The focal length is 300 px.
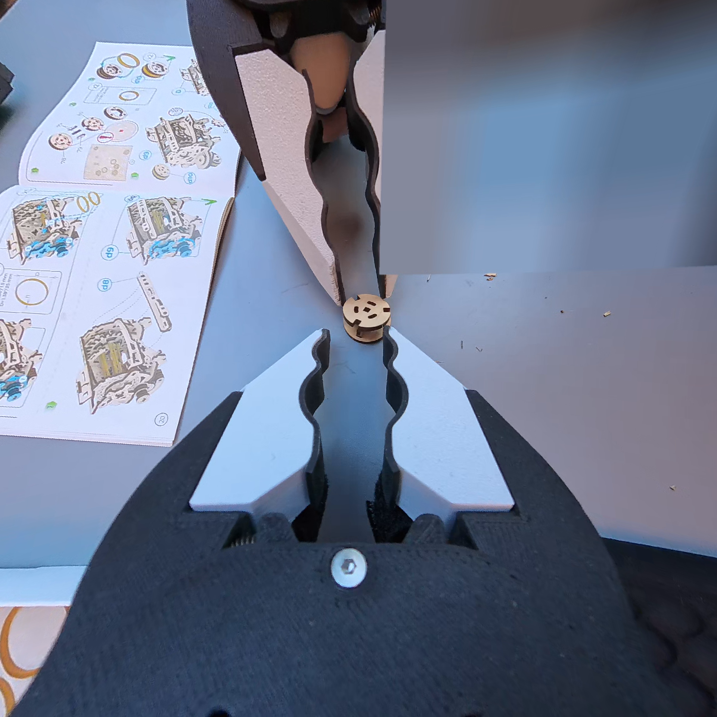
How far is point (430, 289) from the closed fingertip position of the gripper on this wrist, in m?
0.053

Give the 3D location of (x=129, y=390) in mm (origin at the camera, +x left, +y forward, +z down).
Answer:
(117, 153, 16)

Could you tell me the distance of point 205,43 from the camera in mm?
110

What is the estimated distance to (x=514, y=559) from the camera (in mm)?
54

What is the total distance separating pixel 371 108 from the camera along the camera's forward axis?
0.394 ft

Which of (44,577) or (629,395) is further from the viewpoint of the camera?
(629,395)

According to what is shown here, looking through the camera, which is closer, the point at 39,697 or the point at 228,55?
the point at 39,697

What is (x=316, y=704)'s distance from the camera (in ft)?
0.123

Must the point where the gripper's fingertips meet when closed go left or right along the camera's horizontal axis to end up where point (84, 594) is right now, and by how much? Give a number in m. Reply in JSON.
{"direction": "left", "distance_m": 0.046}

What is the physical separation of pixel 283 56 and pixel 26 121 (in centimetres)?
23.2

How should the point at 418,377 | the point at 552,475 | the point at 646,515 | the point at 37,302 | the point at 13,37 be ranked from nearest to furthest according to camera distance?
the point at 552,475, the point at 418,377, the point at 646,515, the point at 37,302, the point at 13,37

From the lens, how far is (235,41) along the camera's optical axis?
0.111 meters

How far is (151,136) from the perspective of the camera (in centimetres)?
20.5

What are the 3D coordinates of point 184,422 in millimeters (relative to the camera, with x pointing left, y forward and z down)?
(86, 149, 32)

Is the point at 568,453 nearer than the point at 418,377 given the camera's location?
No

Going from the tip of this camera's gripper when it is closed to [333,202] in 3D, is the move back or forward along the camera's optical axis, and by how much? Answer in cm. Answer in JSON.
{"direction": "forward", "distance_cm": 4.0}

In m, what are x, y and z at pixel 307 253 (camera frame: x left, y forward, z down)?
(0.024, 0.143, -0.050)

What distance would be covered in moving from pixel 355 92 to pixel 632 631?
0.554 ft

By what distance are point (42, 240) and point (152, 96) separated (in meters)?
0.137

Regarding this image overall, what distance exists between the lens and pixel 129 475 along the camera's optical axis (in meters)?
0.141

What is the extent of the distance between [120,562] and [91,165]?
0.253 m

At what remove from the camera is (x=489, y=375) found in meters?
0.157

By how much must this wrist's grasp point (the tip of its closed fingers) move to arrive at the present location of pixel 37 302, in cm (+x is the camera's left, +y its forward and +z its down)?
(17.8, 1.5, -1.7)

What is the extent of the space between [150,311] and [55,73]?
238mm

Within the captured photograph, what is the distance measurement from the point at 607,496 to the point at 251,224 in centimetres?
23.8

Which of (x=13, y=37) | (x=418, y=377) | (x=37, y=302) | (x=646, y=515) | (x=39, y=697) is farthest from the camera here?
(x=13, y=37)

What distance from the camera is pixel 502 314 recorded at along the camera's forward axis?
0.551 ft
